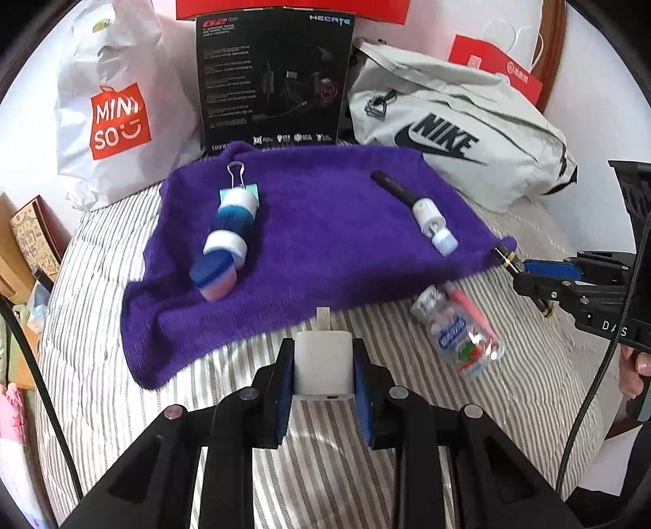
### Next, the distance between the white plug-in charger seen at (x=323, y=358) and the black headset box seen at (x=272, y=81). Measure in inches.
13.8 inches

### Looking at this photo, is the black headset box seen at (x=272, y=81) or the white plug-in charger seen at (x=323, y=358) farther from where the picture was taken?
the black headset box

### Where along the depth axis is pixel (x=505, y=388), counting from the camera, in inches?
6.5 inches

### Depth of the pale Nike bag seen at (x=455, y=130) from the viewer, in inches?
10.5 inches

